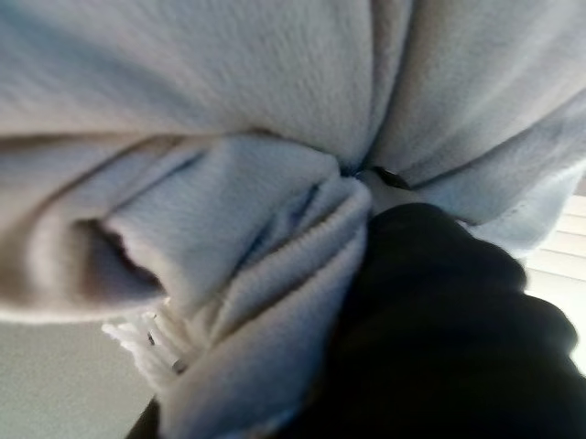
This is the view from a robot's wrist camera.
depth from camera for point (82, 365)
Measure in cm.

73.4 cm

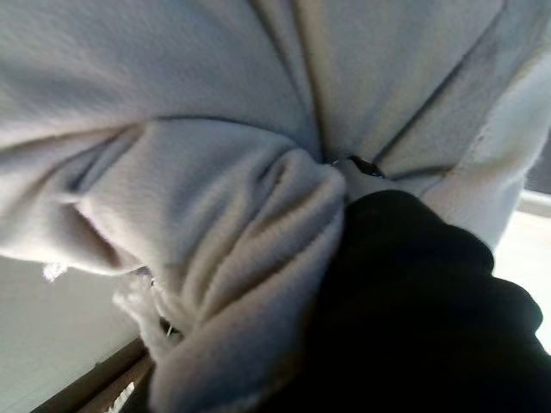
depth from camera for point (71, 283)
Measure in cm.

93.1 cm

